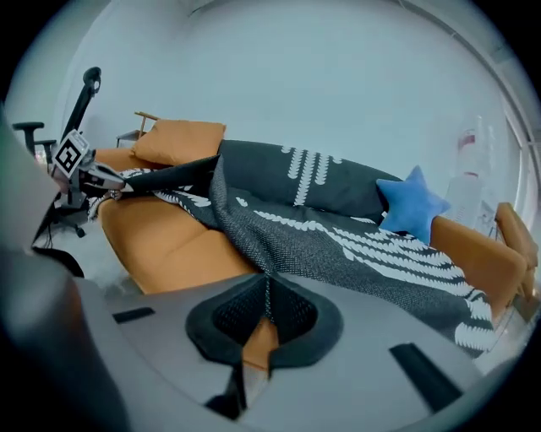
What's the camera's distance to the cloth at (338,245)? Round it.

Approximately 9 inches.

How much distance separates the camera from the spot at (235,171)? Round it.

Approximately 27 inches.

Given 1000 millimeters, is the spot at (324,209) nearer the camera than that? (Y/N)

Y.

